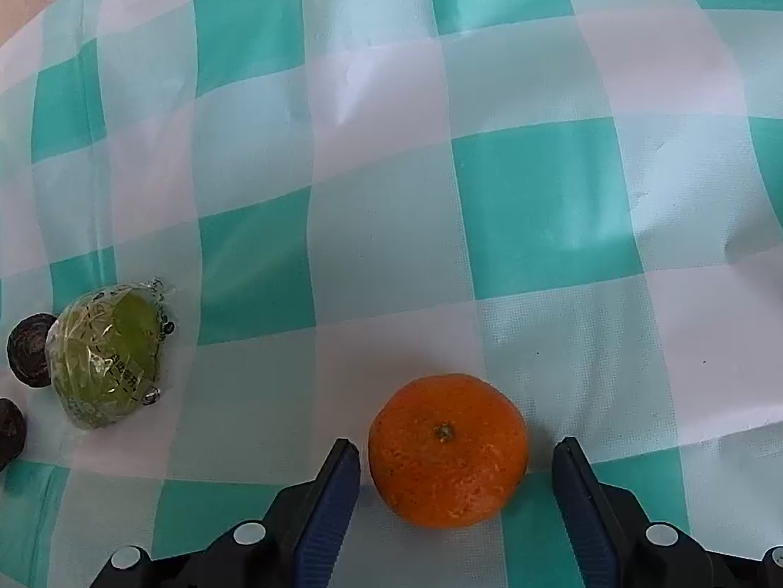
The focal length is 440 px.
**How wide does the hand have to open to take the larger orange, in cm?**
4.0 cm.

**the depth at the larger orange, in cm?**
10.2 cm.

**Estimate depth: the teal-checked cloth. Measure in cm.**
13.6 cm.

